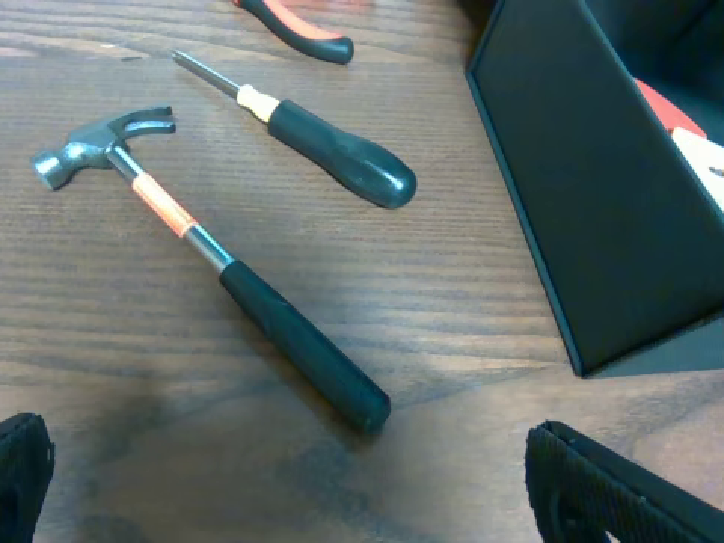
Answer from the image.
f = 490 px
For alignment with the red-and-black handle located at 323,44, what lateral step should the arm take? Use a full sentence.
In the left-right direction, the red-and-black handle located at 323,44 is displaced from the claw by 1.7 cm right.

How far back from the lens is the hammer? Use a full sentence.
The camera depth at the hammer is 21.6 cm.

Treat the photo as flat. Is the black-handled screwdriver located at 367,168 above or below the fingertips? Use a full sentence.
The black-handled screwdriver located at 367,168 appears above the fingertips in the photo.

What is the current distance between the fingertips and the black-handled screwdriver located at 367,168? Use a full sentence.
The black-handled screwdriver located at 367,168 lies roughly 15.0 cm from the fingertips.

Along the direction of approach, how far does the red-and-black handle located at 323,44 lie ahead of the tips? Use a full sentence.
Along the tool axis, the red-and-black handle located at 323,44 sits beyond the tool tip by 22.2 cm.

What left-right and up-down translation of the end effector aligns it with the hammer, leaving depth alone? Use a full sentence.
In the plane at right angles to the fingers, the tool must move to align with the hammer by 8.6 cm left and 2.6 cm up.

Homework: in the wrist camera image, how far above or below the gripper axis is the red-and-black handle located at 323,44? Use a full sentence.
Measured in the wrist cam image, the red-and-black handle located at 323,44's vertical distance from the end effector's aim line is 6.7 cm up.

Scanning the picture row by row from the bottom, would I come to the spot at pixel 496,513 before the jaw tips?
Yes.

